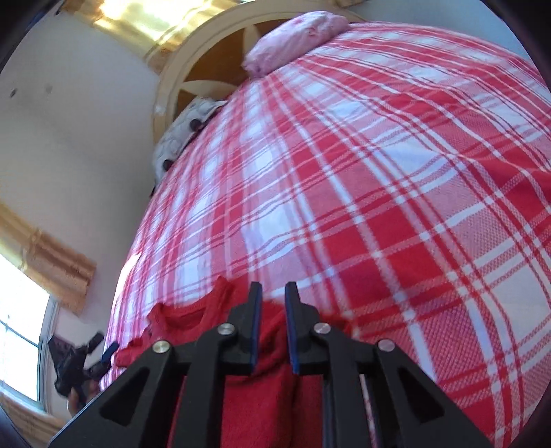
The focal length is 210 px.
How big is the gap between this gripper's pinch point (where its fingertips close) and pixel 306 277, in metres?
0.053

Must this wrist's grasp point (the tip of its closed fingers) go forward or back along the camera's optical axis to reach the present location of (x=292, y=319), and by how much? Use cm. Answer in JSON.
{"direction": "back", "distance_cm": 4.2}

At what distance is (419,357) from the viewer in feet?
0.283

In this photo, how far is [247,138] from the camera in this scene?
449mm

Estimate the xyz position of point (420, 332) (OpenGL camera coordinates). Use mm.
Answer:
(92, -59, -94)

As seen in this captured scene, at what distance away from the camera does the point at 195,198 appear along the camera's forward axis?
474mm

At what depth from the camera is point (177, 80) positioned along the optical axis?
105.5 centimetres

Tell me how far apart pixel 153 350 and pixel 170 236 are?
43.1cm

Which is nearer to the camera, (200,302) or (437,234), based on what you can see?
(437,234)

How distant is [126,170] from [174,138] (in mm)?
1010

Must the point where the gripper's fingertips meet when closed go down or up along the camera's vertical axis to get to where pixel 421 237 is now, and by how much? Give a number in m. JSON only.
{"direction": "up", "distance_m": 0.035}

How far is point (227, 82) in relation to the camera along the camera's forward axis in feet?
3.693

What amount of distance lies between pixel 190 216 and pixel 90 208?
159.7cm

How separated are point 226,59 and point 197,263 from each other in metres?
1.370

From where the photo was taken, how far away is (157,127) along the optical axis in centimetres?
132.6

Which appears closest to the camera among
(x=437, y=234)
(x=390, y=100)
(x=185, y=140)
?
(x=437, y=234)

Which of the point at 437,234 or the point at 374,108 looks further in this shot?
the point at 374,108

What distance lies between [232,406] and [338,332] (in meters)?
0.142

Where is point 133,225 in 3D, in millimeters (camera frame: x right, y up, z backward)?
(-1220, 90, -1609)

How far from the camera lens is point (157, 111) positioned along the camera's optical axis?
1.220 meters

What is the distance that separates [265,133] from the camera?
39.5 centimetres

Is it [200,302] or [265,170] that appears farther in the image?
[265,170]

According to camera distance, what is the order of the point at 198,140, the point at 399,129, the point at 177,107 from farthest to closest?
the point at 177,107 → the point at 198,140 → the point at 399,129

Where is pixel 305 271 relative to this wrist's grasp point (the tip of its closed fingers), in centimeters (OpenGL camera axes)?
(3.0, 0.6, -4.7)

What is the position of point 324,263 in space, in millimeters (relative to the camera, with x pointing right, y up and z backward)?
(45, -23, -168)

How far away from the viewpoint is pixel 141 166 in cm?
159.3

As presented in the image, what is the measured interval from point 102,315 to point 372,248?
1.699 m
